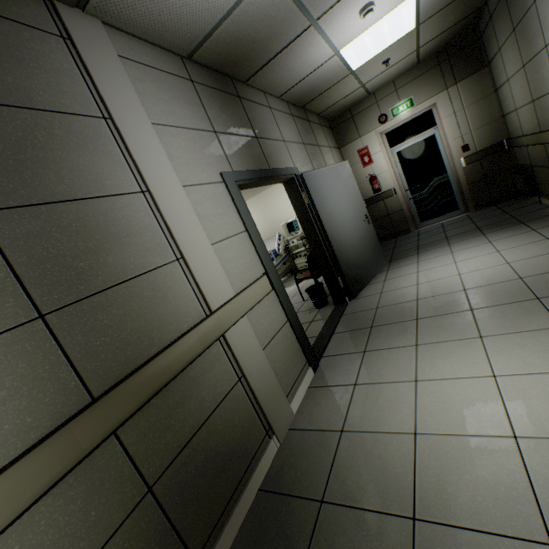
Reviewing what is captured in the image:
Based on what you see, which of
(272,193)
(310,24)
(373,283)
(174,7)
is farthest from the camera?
(272,193)

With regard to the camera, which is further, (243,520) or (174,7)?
(174,7)

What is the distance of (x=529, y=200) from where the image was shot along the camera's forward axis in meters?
5.15

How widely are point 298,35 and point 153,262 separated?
3010 millimetres

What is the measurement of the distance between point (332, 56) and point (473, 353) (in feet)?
13.2

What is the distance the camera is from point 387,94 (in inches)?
238

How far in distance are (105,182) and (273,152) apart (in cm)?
245

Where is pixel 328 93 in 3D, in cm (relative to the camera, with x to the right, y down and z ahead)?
(99, -328, 499)

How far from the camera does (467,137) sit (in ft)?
18.8

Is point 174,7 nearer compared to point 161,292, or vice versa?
point 161,292

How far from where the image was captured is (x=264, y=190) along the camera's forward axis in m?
8.12

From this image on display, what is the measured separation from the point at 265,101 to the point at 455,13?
325 centimetres

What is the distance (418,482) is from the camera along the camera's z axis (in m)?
1.47

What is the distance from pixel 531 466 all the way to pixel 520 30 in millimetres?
5061

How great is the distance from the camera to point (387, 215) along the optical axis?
22.7ft

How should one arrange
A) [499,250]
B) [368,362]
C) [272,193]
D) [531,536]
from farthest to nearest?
[272,193] → [499,250] → [368,362] → [531,536]

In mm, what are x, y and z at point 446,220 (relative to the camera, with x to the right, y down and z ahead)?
(4041, -1280, 6449)

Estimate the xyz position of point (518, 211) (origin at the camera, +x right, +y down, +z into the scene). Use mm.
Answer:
(4299, -1111, 4836)

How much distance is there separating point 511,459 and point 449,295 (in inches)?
81.4

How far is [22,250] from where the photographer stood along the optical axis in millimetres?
1206

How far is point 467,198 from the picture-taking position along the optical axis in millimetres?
6059

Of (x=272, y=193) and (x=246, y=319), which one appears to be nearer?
(x=246, y=319)

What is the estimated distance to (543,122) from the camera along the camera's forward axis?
3.78 meters
